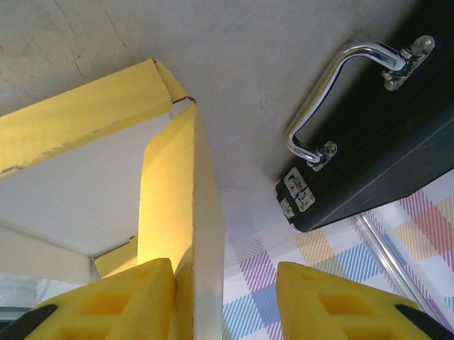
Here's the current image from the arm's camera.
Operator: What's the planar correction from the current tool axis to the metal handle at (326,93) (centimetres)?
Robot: 7.1 cm to the right, 3.7 cm up
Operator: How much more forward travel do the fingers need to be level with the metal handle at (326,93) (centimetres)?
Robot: 12.8 cm
